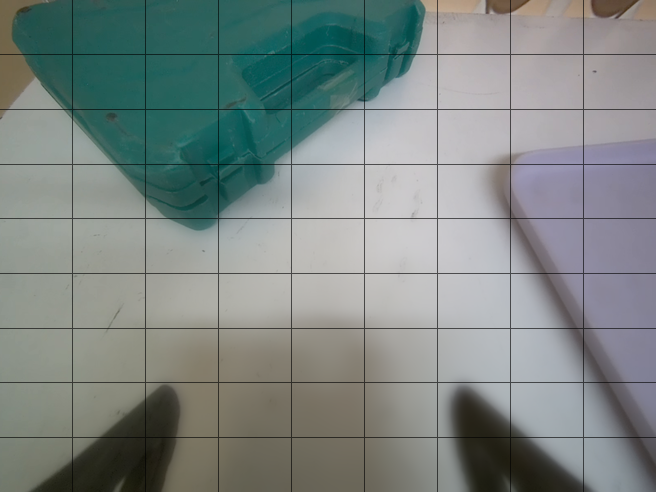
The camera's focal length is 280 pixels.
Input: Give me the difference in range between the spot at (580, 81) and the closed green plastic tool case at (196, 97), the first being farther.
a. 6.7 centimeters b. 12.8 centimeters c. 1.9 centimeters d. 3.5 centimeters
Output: b.
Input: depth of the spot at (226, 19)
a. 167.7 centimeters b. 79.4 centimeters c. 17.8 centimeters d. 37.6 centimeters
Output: c.
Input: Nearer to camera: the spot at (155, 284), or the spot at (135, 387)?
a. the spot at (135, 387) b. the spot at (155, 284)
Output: a.
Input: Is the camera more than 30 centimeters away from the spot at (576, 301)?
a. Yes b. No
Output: b.
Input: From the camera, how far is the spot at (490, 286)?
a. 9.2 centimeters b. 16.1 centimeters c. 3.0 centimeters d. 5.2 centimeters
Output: b.
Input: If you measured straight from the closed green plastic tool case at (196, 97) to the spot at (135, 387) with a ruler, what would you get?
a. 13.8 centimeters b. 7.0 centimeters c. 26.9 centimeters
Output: a.
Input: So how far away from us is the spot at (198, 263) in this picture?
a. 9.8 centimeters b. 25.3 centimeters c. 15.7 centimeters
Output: c.
